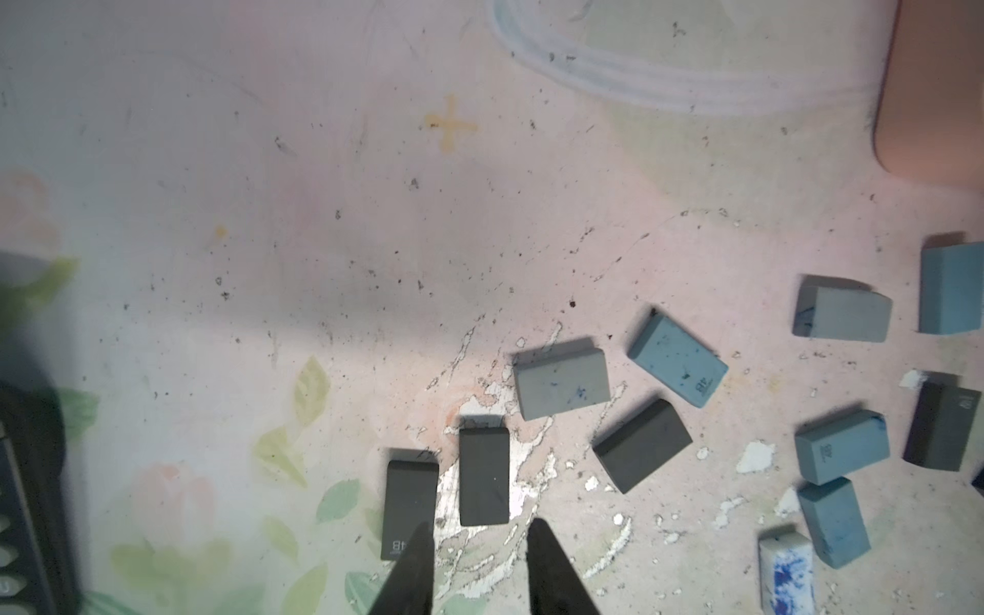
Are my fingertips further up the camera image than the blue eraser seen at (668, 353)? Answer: No.
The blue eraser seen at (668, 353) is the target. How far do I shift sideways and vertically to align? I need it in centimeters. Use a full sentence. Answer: The horizontal and vertical correction to target the blue eraser seen at (668, 353) is 9.2 cm right and 0.2 cm up.
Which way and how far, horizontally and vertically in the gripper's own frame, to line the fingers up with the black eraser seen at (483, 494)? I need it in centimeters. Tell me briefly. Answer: You'd move 0.1 cm right and 5.5 cm down.
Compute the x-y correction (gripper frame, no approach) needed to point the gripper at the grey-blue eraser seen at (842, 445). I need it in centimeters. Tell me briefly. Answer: You'd move 19.4 cm right and 4.6 cm down.
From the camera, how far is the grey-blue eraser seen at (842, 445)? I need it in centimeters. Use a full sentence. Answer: The grey-blue eraser seen at (842, 445) lies at roughly 18.4 cm from the camera.
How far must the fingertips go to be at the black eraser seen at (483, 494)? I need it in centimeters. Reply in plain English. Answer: Distance from the fingertips to the black eraser seen at (483, 494): 7.7 cm.
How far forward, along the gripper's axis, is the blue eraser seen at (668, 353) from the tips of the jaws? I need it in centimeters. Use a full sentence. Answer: In the pointing direction, the distance still to close between the jaws and the blue eraser seen at (668, 353) is 8.3 cm.
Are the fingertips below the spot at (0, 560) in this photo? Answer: No.
